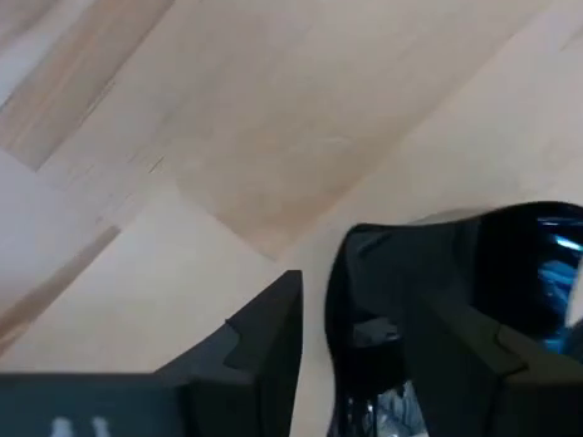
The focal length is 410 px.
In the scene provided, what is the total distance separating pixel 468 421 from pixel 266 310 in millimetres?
40

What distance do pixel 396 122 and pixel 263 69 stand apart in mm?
49

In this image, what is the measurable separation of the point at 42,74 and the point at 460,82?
128mm

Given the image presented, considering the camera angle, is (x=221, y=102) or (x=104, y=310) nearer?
(x=221, y=102)

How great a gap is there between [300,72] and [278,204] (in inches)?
1.74

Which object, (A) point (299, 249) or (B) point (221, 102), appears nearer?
(B) point (221, 102)

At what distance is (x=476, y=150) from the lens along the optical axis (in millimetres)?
152

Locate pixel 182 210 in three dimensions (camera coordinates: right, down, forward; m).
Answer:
(-0.035, -0.003, 0.136)

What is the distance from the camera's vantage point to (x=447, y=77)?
137 millimetres

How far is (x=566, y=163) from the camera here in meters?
0.164

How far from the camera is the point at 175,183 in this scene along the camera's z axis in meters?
0.132

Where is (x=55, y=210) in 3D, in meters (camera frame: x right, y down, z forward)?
(-0.071, -0.002, 0.128)

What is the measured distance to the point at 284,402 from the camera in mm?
80

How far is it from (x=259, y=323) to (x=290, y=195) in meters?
0.075

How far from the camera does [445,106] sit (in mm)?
141

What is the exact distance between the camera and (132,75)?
0.383 ft

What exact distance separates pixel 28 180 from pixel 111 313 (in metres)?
0.052

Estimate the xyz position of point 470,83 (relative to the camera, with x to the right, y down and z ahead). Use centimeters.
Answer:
(6.3, -4.8, 14.0)

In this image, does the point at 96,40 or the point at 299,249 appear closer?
the point at 96,40

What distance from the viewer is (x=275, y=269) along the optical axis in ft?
0.507

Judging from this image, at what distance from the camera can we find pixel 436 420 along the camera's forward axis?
0.256ft
